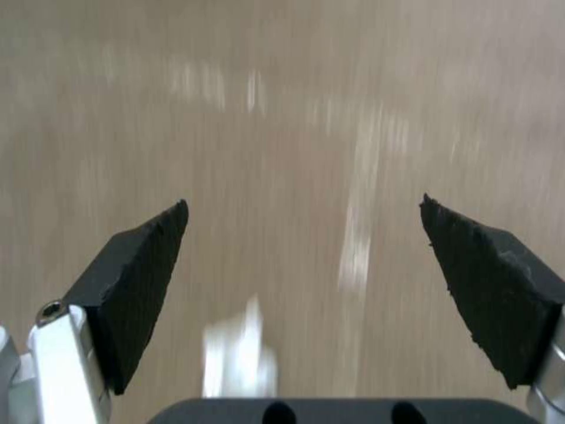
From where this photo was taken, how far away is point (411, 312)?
0.396 m
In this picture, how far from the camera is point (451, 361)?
0.366 m
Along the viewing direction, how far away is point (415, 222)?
0.461 m
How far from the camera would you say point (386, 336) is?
0.379 m
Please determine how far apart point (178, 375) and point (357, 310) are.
0.239 m
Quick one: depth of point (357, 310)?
0.396 m
